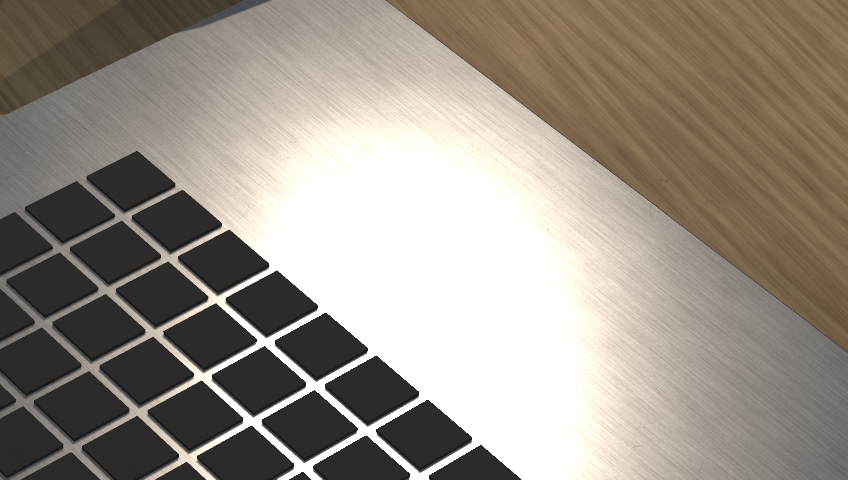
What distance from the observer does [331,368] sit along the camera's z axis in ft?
2.612

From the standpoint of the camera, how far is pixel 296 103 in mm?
870

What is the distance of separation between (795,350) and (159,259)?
157 millimetres

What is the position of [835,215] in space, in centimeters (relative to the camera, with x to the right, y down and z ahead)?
(10.6, -0.6, 86.4)

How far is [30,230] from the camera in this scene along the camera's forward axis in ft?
2.717

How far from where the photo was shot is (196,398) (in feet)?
2.582

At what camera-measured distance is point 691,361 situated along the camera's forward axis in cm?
80.4

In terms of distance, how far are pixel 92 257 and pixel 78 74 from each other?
88mm

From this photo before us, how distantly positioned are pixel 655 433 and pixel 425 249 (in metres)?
0.082

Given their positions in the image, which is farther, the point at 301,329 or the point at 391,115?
the point at 391,115

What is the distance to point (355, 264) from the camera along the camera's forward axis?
2.707 ft

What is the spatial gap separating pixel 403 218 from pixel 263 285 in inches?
1.72

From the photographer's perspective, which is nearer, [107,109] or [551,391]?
[551,391]

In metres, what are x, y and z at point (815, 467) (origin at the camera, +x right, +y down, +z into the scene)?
(0.091, 0.053, 0.779)

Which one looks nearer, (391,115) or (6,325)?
(6,325)

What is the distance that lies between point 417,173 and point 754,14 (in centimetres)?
12.7

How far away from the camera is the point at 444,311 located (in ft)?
2.670

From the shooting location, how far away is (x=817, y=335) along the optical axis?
813mm

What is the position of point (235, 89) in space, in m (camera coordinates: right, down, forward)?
(-0.049, -0.039, 0.873)

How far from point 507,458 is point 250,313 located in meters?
0.076

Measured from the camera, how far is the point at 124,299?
2.666 feet
